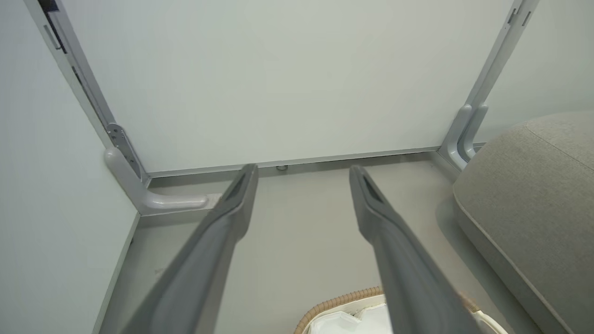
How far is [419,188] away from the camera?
72.0 cm

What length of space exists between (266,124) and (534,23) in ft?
2.451

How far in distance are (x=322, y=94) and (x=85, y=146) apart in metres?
0.483

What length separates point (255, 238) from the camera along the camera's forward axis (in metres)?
0.571

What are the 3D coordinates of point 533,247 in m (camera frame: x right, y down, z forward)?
(0.416, 0.142, 0.382)

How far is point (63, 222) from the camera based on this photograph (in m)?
0.309

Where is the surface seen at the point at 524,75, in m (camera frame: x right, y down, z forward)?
(0.683, -0.273, 0.642)

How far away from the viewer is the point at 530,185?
382 millimetres

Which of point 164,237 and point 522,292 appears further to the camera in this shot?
point 164,237

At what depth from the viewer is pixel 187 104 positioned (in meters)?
0.509

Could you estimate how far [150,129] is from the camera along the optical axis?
528 mm

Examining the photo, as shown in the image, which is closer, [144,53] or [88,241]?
[88,241]

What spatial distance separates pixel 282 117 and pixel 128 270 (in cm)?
49.9

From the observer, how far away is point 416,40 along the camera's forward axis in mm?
517

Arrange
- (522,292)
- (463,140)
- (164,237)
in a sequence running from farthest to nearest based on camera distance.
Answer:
1. (463,140)
2. (164,237)
3. (522,292)

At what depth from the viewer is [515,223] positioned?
0.409 metres

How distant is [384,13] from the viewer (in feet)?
1.526

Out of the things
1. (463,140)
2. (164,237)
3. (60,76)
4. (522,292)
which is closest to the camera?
(60,76)

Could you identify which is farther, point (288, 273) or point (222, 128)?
point (222, 128)

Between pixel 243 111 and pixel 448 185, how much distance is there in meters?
0.679

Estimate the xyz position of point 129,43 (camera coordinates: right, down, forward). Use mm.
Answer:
(-317, -233, 408)

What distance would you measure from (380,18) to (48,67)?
586 millimetres

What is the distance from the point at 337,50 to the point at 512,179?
1.408ft
